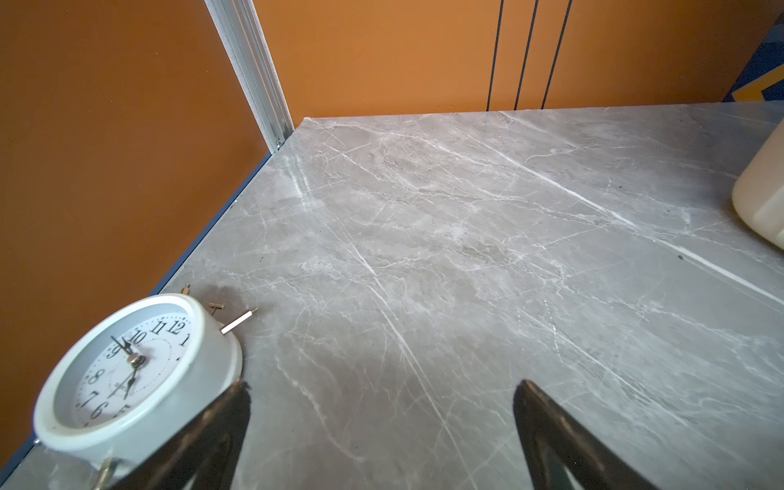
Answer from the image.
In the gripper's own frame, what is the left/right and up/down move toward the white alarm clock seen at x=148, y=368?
131 mm left, then 43 mm down

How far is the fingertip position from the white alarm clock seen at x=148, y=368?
approximately 147 mm

